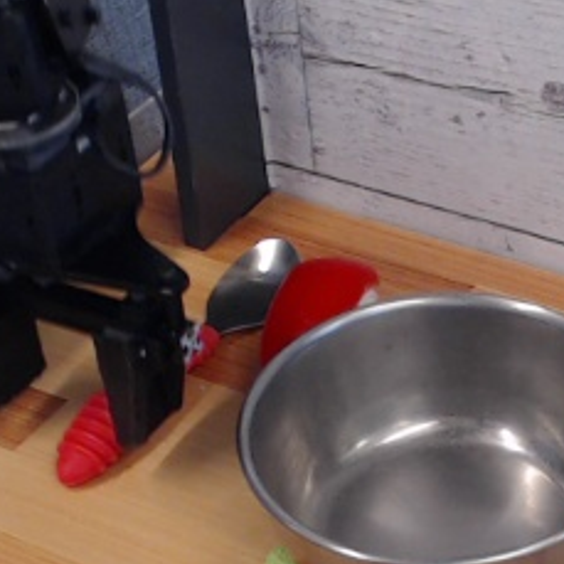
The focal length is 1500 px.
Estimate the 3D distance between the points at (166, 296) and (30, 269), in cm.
4.2
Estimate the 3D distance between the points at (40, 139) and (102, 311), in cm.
6.2
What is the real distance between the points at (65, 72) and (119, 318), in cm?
7.3
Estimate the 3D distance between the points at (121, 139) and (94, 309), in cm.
5.2
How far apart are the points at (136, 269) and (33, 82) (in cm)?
6.2
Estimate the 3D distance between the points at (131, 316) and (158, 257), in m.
0.020
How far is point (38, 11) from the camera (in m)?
0.410
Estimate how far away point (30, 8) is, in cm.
40.4
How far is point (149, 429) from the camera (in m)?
0.478
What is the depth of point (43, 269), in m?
0.448
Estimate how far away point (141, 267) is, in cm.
44.7
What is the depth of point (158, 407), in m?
0.489
